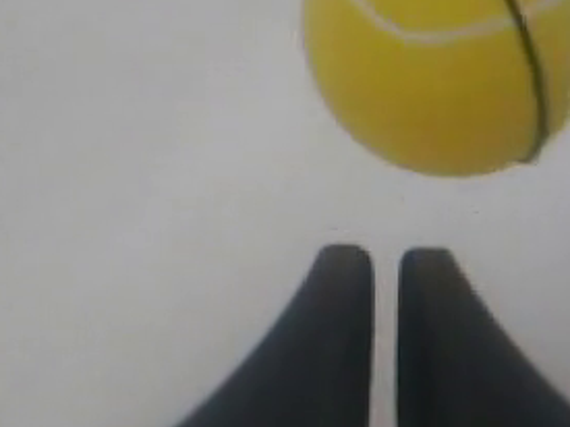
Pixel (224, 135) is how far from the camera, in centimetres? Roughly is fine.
about 38 centimetres
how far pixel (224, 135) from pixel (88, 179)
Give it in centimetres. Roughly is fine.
about 5 centimetres
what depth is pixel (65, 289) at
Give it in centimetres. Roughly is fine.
about 33 centimetres
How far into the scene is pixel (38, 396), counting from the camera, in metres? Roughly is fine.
about 0.31 metres
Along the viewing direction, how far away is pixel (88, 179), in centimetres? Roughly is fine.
about 37 centimetres
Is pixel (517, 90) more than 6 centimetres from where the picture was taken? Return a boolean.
true
